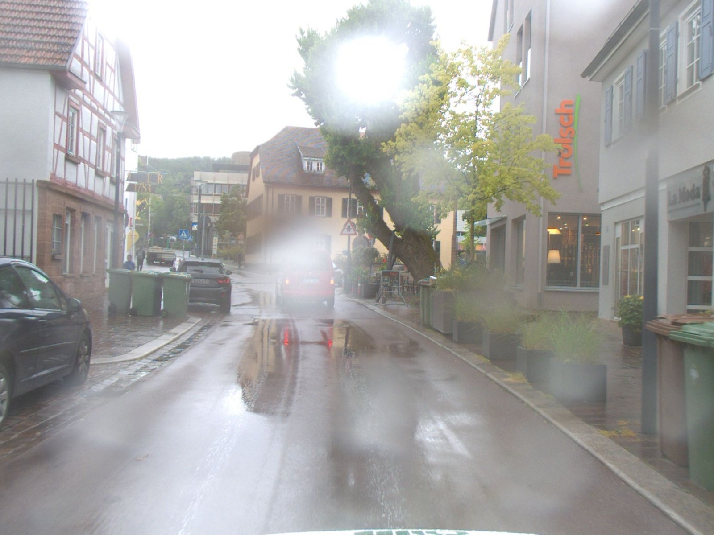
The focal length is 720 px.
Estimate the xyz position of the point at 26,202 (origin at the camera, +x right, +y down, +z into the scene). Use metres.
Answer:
(-8.23, -1.55, 18.16)

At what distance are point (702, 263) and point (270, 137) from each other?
54.4m

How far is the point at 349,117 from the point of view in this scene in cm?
2275

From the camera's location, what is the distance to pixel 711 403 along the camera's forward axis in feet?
15.6

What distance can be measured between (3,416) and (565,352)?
5.63 metres

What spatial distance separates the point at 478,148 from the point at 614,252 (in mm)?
5046

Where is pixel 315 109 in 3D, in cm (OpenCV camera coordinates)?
(-154, -558, 2660)

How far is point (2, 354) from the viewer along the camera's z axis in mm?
6020

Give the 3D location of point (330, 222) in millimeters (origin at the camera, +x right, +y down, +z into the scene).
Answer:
(-2260, -3675, 61613)

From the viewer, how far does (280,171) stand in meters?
61.4

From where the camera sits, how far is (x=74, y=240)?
68.4ft

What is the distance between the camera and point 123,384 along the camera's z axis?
8.97 meters

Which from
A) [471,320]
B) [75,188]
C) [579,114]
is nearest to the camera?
[471,320]

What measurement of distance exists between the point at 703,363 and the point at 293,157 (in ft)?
196

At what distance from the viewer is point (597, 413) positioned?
746 centimetres

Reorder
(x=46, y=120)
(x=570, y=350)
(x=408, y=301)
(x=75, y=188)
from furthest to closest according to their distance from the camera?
(x=408, y=301) → (x=75, y=188) → (x=46, y=120) → (x=570, y=350)

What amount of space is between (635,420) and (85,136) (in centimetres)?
1882

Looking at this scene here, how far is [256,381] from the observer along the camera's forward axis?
9270 millimetres

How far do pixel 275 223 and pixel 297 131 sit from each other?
1021cm

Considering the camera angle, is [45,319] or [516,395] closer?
[45,319]

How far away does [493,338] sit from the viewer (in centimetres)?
1129

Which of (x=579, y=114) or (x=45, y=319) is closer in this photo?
(x=45, y=319)

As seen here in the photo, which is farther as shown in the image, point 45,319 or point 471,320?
point 471,320
